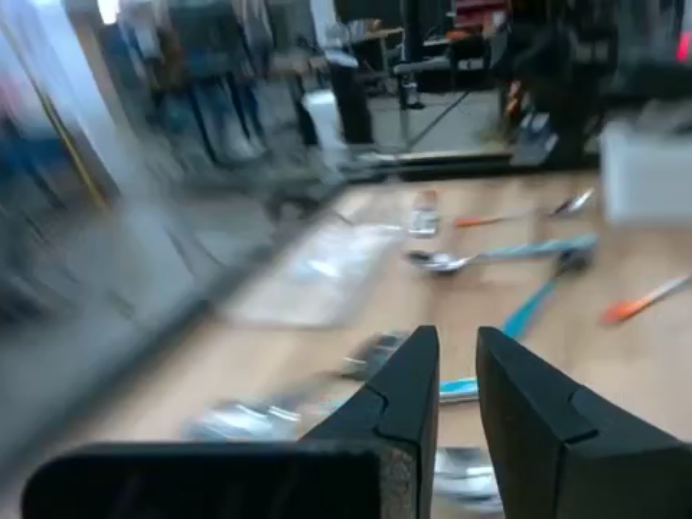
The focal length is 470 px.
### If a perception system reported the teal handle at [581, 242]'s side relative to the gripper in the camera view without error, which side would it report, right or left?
Right

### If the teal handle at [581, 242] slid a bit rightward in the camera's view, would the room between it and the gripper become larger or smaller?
Larger

